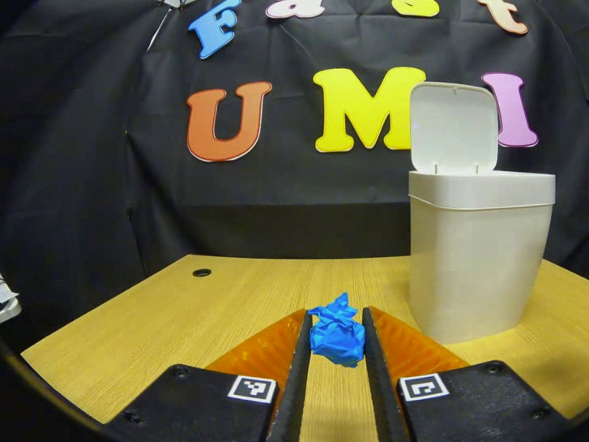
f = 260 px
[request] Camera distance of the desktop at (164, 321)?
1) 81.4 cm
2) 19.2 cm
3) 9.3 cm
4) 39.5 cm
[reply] 4
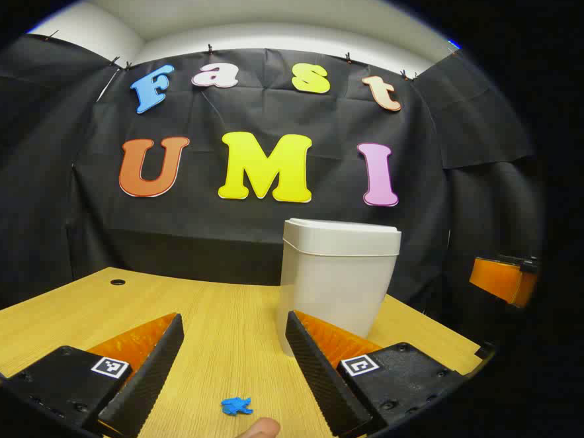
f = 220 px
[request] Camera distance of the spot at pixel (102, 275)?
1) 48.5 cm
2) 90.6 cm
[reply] 1
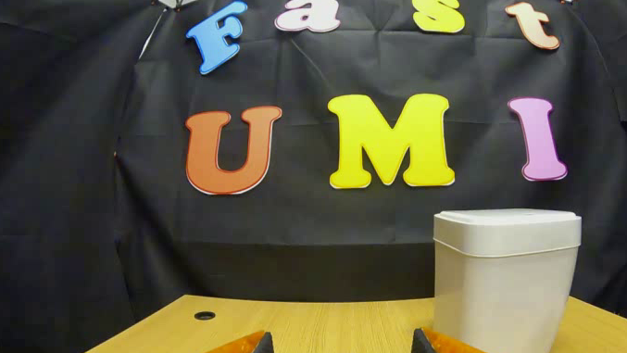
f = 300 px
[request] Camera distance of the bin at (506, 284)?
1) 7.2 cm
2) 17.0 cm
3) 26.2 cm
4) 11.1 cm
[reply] 3
